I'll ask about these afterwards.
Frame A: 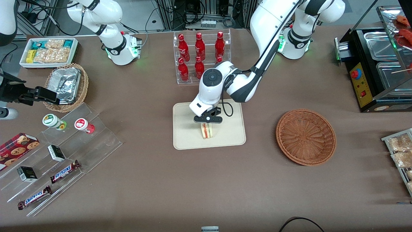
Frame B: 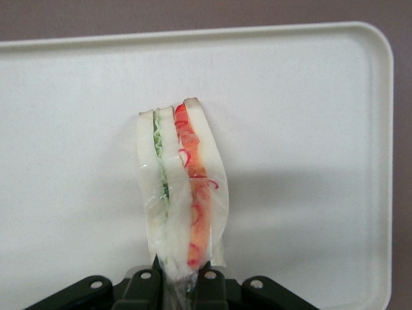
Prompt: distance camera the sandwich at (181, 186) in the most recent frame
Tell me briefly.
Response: The depth is 6.2in.

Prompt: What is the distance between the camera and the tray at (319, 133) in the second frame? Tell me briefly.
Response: 9.3in, roughly.

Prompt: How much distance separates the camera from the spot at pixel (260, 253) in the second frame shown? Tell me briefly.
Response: 9.5in or so.

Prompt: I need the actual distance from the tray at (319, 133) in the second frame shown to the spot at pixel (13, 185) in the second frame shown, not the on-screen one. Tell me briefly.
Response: approx 9.9in

